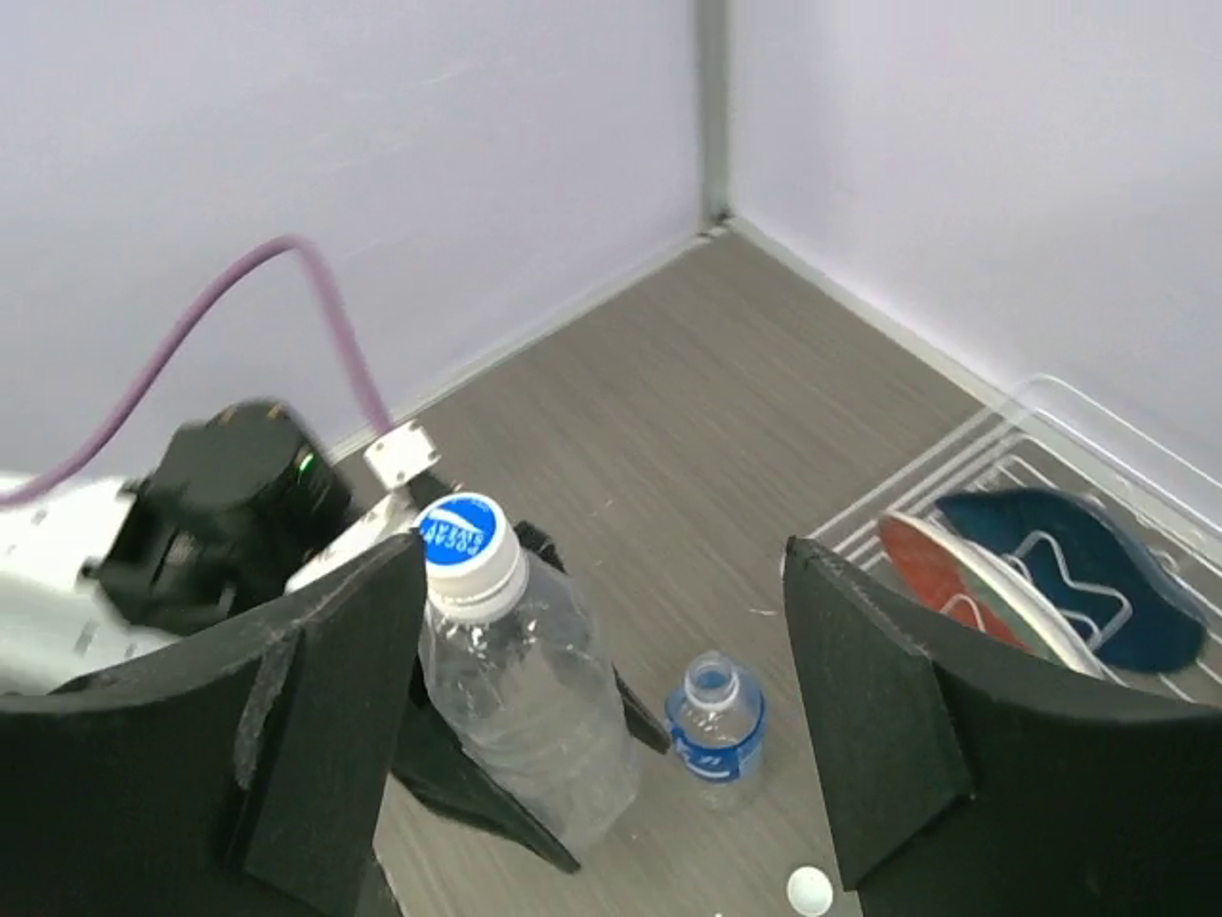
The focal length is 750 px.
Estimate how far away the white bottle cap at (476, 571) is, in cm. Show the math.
Actual size ≈ 3.7 cm
Edge pixels: (462, 492), (485, 619)
Size in the image = sqrt((485 - 462)^2 + (619 - 492)^2) = 129 px
Distance from the camera = focal length * actual size / size in the image = 750 * 3.7 / 129 = 21.5 cm
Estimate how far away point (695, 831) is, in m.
0.567
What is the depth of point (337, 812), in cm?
10.2
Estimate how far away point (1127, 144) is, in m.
0.553
